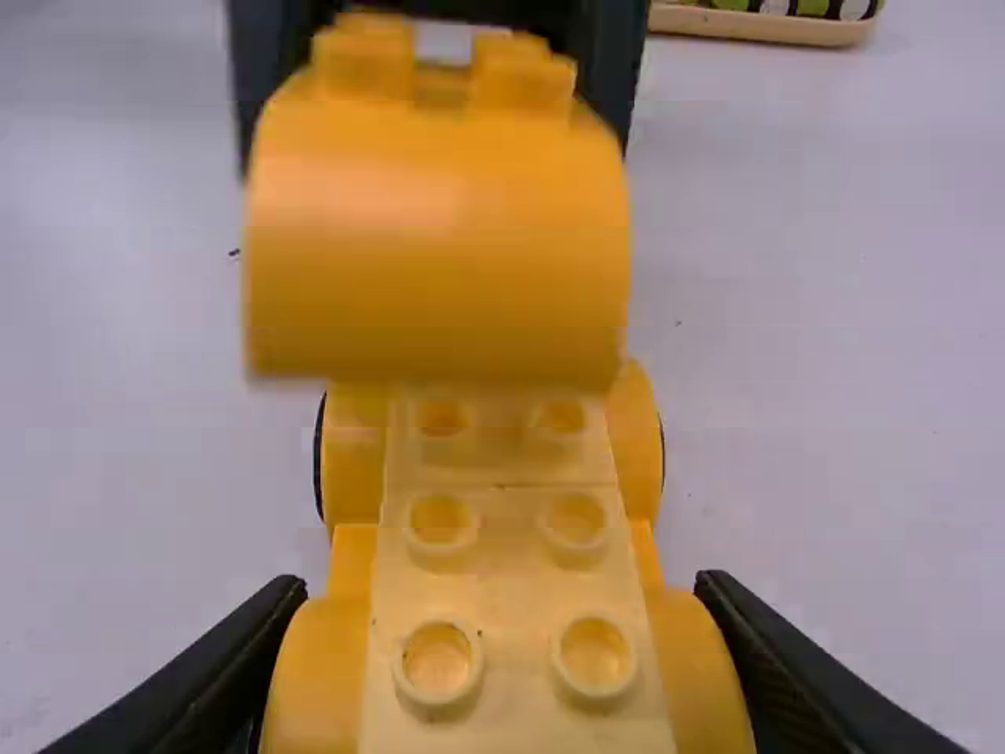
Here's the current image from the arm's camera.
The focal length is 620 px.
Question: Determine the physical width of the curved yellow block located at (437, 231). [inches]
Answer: about 1.3 in

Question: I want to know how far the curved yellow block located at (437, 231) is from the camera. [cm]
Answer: about 5.5 cm

